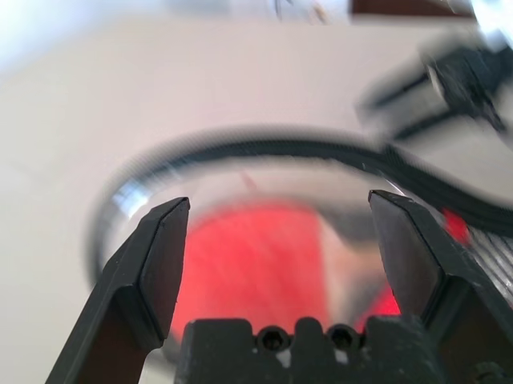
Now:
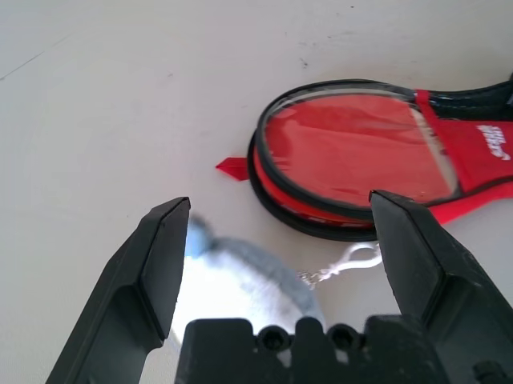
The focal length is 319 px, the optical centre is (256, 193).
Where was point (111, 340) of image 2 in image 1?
on the gripper
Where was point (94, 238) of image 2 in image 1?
hidden
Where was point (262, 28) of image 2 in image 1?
[310, 104]
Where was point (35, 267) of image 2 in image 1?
hidden
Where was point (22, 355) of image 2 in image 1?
out of view
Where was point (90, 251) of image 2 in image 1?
hidden
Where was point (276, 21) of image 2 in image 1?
[323, 96]
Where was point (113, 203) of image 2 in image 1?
hidden
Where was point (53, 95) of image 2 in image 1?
[120, 170]
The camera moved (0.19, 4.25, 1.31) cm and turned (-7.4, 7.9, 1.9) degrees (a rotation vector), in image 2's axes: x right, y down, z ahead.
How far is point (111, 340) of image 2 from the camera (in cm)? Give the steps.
Match in image 1: it moves with the camera, so can't triangulate
Depth ~ 7.0 cm
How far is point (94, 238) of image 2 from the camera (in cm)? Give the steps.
Match in image 1: hidden, so can't triangulate
Depth ~ 26.5 cm
